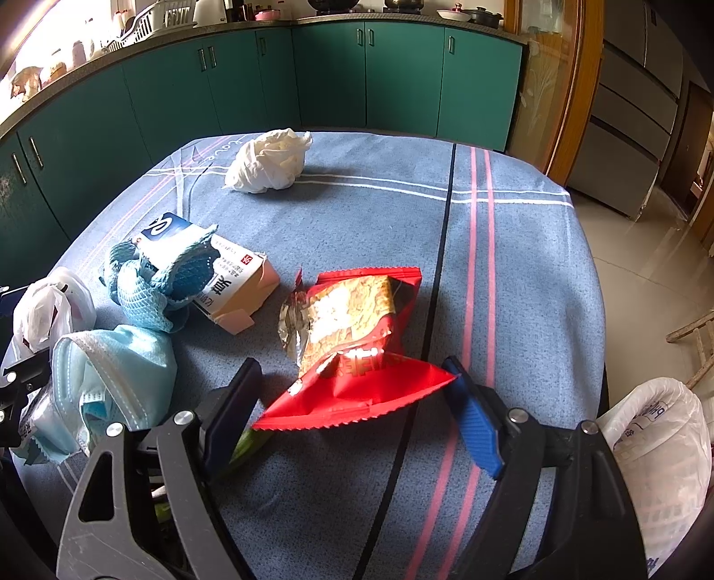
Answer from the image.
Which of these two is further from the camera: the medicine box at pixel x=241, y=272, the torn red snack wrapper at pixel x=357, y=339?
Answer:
medicine box
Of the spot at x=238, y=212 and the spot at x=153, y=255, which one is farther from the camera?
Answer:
spot at x=238, y=212
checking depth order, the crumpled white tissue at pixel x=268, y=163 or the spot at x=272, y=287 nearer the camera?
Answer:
spot at x=272, y=287
